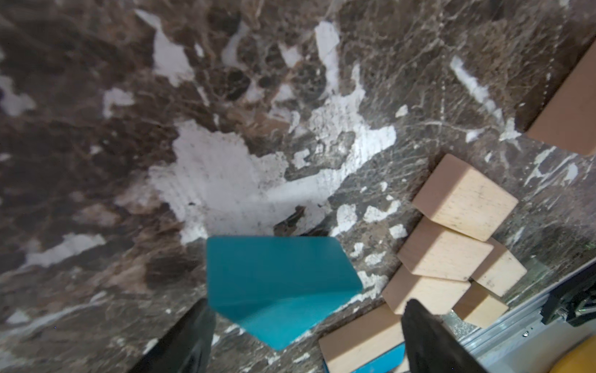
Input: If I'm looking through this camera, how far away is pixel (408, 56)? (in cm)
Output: 8.6 cm.
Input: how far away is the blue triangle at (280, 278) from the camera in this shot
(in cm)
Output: 8.7 cm.
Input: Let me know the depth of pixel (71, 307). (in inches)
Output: 3.7 in.
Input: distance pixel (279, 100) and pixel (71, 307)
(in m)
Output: 0.103 m.
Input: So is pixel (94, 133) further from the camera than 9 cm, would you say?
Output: No.
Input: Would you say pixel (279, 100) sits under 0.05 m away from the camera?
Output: No.
